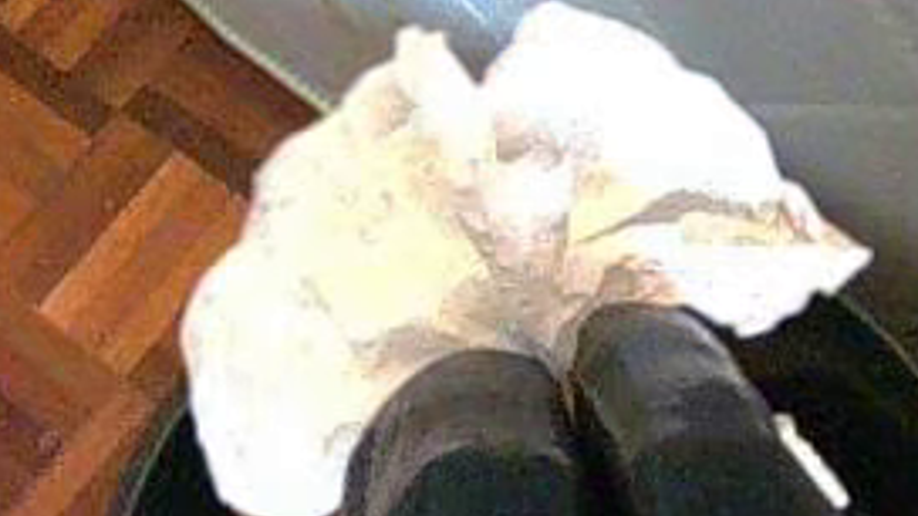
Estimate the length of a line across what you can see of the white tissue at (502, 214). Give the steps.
Physical span: about 5.7 cm
Edges: (183, 349), (744, 114)
Apparent span = sqrt((744 - 183)^2 + (349 - 114)^2) = 608 px
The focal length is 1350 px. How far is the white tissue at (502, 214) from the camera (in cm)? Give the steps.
Distance = focal length * physical span / apparent span = 1350 * 5.7 / 608 = 12.7 cm
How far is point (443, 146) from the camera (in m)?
0.121
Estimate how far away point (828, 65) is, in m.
0.352
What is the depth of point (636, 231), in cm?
11.6
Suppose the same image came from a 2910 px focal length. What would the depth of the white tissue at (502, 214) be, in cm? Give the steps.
Distance = focal length * physical span / apparent span = 2910 * 5.7 / 608 = 27.3 cm
